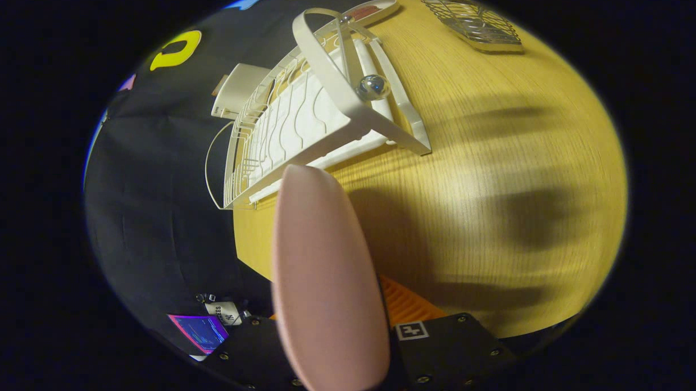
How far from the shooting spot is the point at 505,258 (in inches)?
3.39

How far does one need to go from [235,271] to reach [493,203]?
1.105 metres

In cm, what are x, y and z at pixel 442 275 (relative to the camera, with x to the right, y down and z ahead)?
(7.4, 7.1, 12.0)

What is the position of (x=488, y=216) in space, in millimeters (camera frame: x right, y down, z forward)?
(95, 15, 100)

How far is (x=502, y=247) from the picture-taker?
3.51 inches

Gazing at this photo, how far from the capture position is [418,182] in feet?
0.466

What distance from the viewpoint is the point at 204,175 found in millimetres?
770

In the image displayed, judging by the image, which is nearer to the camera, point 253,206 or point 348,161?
point 348,161

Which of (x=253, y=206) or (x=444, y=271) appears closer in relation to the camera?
(x=444, y=271)

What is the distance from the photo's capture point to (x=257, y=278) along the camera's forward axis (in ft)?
2.888

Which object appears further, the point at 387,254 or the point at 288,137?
the point at 288,137

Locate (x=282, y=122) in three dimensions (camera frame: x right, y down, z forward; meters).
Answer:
(-0.129, -0.164, 0.324)

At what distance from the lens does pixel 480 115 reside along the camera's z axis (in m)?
0.102

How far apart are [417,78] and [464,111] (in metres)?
0.072

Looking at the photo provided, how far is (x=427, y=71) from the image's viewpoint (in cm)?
13.5

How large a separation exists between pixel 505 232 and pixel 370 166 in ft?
0.451

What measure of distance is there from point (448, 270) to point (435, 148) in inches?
4.36

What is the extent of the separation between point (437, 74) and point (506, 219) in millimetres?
158

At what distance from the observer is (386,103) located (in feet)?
0.528

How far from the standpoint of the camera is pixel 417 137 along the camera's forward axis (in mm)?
140

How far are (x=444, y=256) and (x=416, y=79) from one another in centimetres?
19.0

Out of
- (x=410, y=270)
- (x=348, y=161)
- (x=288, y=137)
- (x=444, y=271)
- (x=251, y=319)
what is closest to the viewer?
(x=251, y=319)

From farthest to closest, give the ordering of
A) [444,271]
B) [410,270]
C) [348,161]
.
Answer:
[348,161], [410,270], [444,271]
